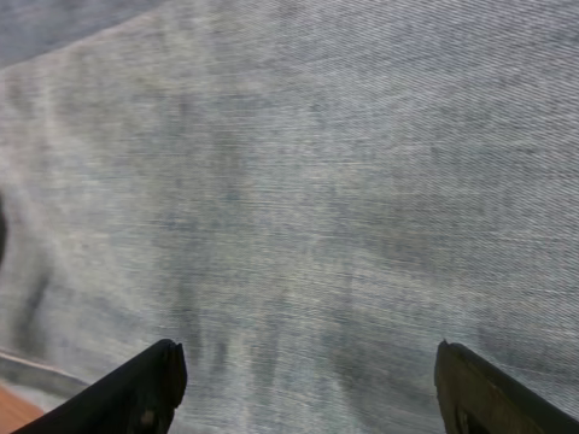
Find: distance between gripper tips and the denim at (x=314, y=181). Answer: Distance is 7.4 cm.
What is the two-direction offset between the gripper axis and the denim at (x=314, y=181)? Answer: The gripper should go 0.1 cm to the right and 2.0 cm up.
